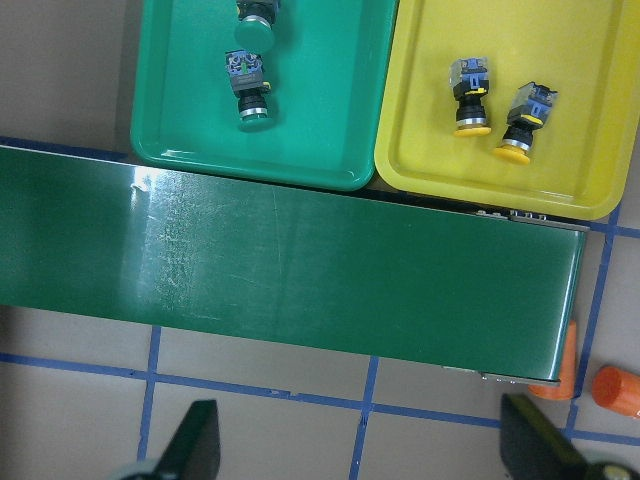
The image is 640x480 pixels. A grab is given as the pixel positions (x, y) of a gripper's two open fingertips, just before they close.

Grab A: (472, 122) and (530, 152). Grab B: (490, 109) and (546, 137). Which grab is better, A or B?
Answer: B

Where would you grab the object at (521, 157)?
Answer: [[496, 117], [540, 134]]

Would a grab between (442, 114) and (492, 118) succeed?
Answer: Yes

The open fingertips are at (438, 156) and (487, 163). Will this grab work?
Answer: No

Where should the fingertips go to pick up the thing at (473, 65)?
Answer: [[441, 102], [489, 100]]

